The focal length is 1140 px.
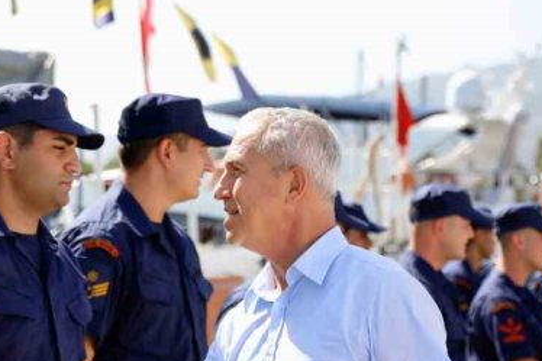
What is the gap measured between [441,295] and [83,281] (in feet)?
6.26

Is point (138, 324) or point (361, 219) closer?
point (138, 324)

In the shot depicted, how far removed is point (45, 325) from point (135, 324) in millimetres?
555

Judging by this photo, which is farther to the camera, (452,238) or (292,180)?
(452,238)

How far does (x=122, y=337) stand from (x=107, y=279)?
197mm

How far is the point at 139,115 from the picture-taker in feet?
12.1

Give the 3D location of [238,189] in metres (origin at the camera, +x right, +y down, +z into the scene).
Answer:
(-0.07, 0.02, 2.33)

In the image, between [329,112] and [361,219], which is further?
[329,112]

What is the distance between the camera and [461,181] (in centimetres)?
2291

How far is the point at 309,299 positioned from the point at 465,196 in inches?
112

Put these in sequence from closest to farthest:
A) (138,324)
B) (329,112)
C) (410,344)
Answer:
(410,344)
(138,324)
(329,112)

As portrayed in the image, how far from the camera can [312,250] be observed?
2.31m

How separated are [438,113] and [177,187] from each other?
18.5 m

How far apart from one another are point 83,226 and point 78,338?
54 centimetres

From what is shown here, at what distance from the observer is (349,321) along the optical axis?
7.25 ft

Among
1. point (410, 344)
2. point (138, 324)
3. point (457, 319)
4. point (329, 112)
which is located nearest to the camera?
point (410, 344)

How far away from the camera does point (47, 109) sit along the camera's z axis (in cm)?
307

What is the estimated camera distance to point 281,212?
7.64ft

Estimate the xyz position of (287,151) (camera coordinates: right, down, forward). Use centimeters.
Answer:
(3, -6, 230)

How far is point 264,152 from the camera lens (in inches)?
90.8

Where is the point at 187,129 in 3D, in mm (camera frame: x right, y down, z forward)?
(-266, -160, 3657)

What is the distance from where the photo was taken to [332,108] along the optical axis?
2124 centimetres

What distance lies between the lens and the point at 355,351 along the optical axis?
220cm
